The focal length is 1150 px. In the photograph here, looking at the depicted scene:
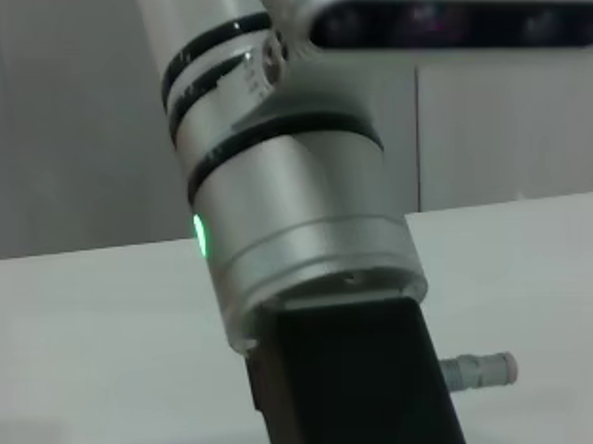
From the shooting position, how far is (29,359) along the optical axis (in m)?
0.608

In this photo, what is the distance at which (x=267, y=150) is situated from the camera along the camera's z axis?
29.8 centimetres

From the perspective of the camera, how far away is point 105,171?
6.607ft

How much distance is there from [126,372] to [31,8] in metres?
1.425

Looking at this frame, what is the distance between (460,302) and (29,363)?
0.237 m

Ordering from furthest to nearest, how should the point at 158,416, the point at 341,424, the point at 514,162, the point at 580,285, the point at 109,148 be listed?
the point at 109,148 → the point at 514,162 → the point at 580,285 → the point at 158,416 → the point at 341,424

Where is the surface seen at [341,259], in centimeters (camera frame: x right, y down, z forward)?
(1.1, 0.9, 28.8)

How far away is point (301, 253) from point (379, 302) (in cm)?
2.7

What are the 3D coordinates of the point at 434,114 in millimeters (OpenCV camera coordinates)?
(234, -182, 1982)

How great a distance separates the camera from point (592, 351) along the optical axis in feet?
1.894

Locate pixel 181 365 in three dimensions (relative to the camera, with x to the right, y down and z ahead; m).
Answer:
(-0.060, 0.074, 0.591)

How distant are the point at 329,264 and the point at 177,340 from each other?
1.122 feet

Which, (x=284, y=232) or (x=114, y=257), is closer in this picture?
(x=284, y=232)

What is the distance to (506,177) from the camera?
1.671 metres

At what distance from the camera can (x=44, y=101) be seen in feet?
6.414

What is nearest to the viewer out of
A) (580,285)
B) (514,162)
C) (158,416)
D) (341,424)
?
(341,424)

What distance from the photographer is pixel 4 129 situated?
1.959m

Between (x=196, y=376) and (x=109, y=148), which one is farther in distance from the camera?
(x=109, y=148)

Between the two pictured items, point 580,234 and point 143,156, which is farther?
point 143,156

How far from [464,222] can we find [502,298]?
11.1 centimetres

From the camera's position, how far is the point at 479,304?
634 mm

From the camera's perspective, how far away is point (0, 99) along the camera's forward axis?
1.941 meters

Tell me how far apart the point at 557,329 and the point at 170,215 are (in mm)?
1510
